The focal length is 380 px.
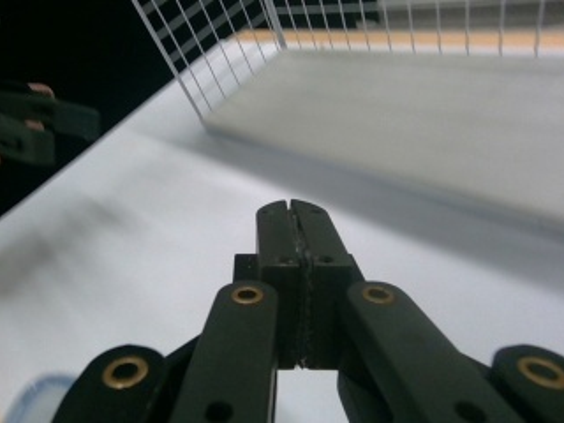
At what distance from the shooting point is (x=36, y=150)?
23.7cm

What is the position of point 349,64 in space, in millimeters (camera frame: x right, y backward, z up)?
(70, -406, 154)

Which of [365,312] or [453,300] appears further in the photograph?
[453,300]

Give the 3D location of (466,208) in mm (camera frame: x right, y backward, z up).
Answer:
(120, -259, 2)

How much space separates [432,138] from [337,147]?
73mm

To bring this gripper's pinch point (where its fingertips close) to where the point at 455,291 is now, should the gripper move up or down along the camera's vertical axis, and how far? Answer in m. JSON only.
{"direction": "down", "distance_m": 0.040}

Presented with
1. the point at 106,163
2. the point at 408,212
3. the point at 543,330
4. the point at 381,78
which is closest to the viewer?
the point at 543,330

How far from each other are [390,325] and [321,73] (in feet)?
1.279

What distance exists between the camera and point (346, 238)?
27.7cm

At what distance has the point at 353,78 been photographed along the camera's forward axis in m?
0.385

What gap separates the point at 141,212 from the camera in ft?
1.247

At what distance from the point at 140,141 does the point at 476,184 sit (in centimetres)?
38.9

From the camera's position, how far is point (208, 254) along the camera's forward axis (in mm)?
312

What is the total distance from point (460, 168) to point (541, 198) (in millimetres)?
51

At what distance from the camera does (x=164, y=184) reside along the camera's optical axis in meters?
0.402

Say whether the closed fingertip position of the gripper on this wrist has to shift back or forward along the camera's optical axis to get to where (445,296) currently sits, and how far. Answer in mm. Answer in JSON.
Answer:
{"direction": "forward", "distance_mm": 113}

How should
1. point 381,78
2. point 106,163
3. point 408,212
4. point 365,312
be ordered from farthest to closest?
1. point 106,163
2. point 381,78
3. point 408,212
4. point 365,312

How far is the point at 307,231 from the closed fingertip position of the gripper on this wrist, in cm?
2.1

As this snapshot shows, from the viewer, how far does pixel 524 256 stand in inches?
8.89

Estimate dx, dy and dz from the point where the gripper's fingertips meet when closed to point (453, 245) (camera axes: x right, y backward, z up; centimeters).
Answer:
(10.5, -13.2, -1.5)

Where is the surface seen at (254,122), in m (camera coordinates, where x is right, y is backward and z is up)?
(-0.029, -0.396, 0.092)

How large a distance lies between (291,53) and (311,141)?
186 mm

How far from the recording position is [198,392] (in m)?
0.049

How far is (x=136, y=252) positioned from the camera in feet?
1.125

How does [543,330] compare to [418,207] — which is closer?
[543,330]

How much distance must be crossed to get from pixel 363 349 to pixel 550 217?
209 millimetres
